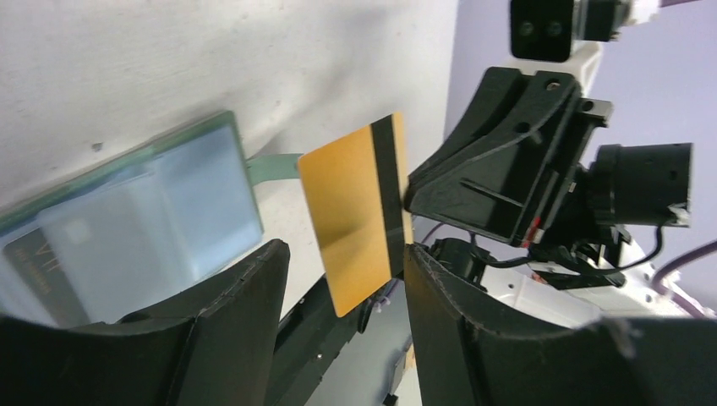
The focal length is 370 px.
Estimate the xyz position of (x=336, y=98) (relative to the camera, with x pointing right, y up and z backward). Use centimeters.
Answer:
(-1.9, 10.3, -34.7)

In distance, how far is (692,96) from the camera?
507 millimetres

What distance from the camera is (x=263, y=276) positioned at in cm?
11.3

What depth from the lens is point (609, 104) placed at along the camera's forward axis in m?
0.200

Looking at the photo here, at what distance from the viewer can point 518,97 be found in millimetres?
215

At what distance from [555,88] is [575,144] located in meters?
0.035

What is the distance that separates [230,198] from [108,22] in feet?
0.393

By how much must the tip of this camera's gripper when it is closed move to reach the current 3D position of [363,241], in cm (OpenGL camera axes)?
(0.8, 0.2, -1.5)

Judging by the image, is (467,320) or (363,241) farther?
(363,241)

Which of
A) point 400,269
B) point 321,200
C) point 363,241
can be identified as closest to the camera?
point 321,200

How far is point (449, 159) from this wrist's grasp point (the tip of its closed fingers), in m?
0.076

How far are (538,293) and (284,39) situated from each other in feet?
1.335

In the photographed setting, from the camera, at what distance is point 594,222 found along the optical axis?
11.08 inches

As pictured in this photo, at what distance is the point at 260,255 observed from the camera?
0.123 meters

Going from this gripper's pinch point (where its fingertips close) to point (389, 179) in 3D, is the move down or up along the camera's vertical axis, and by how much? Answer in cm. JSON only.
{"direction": "up", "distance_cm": 2.9}

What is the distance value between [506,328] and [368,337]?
60.2 centimetres

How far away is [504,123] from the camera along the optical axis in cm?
19.9

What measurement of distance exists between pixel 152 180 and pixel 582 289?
0.351 m

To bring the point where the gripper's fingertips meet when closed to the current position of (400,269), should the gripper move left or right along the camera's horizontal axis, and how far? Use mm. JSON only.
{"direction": "right", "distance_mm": 28}

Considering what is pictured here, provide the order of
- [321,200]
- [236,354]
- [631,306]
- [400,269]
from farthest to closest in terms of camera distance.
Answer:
[631,306] → [400,269] → [321,200] → [236,354]

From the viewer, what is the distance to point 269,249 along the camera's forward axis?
0.425 ft

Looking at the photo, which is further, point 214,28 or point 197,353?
point 214,28

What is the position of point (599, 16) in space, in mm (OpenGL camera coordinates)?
(138, 109, -206)

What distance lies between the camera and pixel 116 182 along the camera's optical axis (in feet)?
0.612

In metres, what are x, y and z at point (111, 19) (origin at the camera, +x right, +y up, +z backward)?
(-0.113, 0.087, -0.167)

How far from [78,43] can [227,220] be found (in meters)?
0.130

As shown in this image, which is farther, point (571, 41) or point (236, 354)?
point (571, 41)
